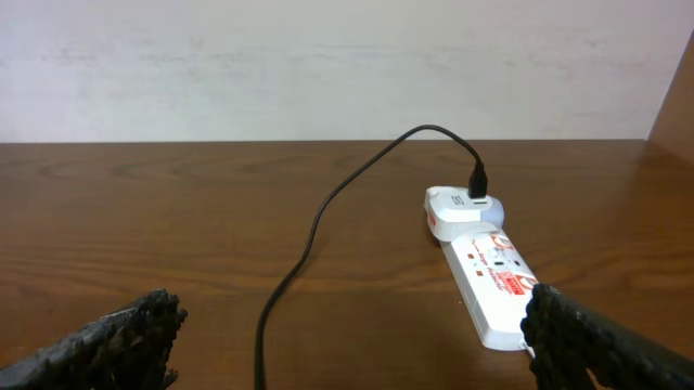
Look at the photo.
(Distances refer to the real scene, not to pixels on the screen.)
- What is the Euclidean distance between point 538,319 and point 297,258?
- 28.7 cm
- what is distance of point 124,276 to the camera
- 33.6 cm
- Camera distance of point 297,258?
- 35.6 cm
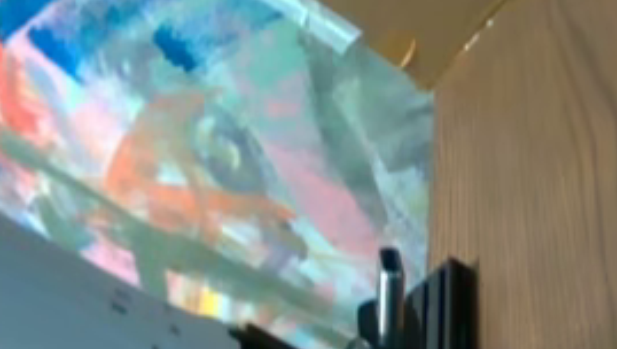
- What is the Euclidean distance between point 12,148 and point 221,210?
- 30.0 cm
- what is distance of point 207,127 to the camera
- 100.1 cm
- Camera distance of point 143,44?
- 94.3 cm
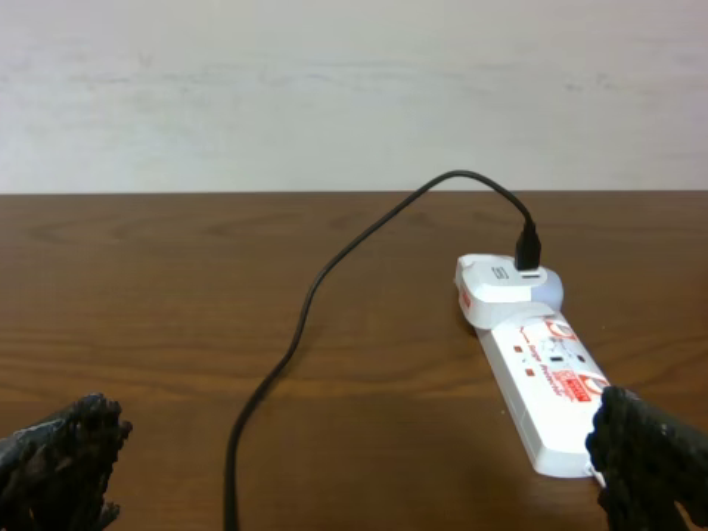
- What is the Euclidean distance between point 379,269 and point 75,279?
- 28.5 cm
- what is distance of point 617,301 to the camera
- 42.0 cm
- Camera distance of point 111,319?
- 38.8 cm
